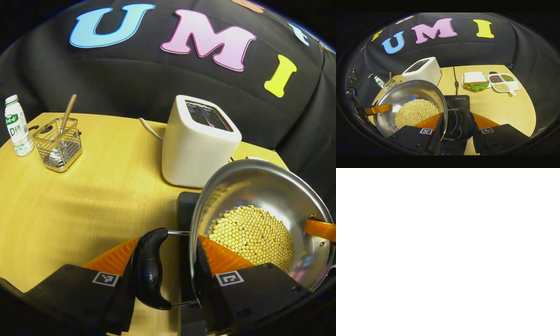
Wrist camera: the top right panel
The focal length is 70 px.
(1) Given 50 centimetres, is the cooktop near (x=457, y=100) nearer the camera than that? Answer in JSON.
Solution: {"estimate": true}
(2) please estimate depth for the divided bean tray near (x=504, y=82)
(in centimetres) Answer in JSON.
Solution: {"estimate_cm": 24.4}
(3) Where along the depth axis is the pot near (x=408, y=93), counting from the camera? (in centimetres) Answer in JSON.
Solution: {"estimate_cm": 22.6}
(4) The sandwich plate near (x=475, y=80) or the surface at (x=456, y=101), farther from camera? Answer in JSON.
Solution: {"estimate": "sandwich plate near (x=475, y=80)"}
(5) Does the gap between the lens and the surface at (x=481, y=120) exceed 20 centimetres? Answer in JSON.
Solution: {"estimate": false}
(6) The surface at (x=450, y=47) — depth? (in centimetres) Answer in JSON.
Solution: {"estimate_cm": 49.5}
